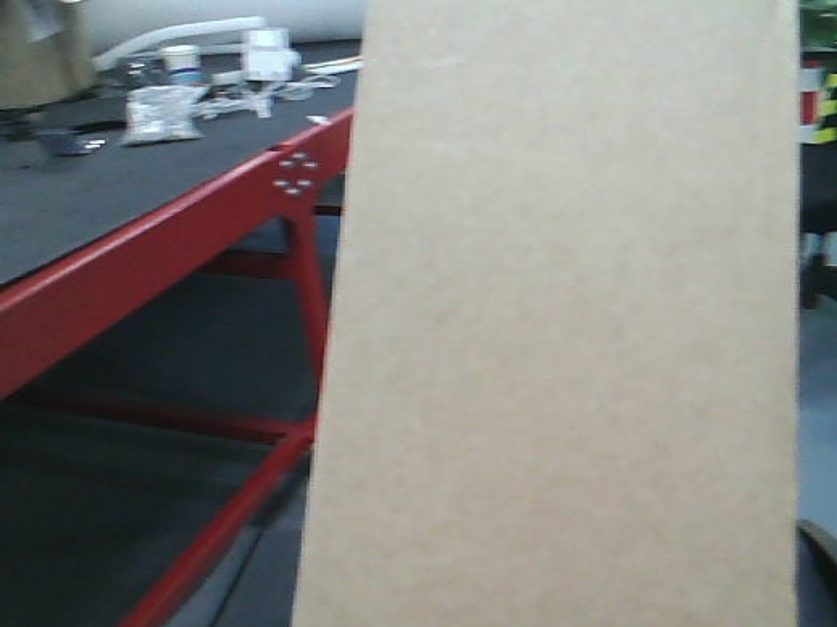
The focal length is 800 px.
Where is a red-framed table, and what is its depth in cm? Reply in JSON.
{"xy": [145, 260], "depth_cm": 99.1}
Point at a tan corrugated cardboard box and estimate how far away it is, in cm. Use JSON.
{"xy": [549, 405], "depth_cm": 8.2}
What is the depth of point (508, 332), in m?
0.084
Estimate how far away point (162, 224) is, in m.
0.996
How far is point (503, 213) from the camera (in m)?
0.087
